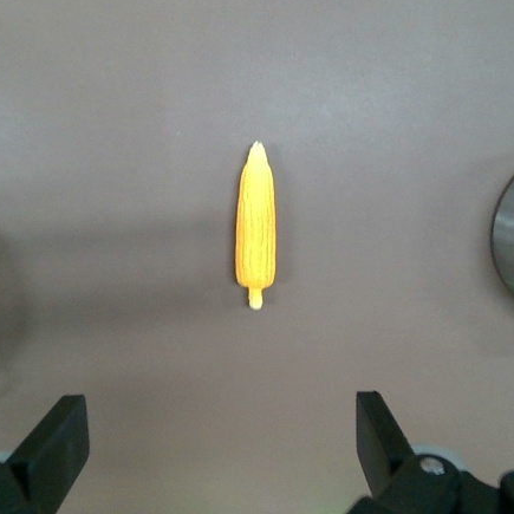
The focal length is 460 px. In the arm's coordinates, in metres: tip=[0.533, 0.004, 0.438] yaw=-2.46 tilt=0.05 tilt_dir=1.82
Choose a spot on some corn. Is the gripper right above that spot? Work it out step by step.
Corn: at (254, 239)
Going straight down, the gripper lands at: (247, 229)
Error right in the image ≈ 0.008 m
Error up in the image ≈ -0.012 m
Image right, in the arm's axes = (cos(yaw), sin(yaw)) = (cos(-2.46), sin(-2.46)) = (-0.777, -0.630)
Image up, in the arm's axes = (-sin(yaw), cos(yaw)) = (0.630, -0.777)
Move = error right × image right + error up × image up = 0.008 × (-0.777, -0.630) + (-0.012) × (0.630, -0.777) = (-0.014, 0.004) m
Target = tip + move = (0.533, 0.004) + (-0.014, 0.004) = (0.519, 0.008) m
Distance to move = √((-0.014)² + 0.004²) = 0.015 m
Lined up (within 0.02 m)? 0.015 < 0.02, so yes
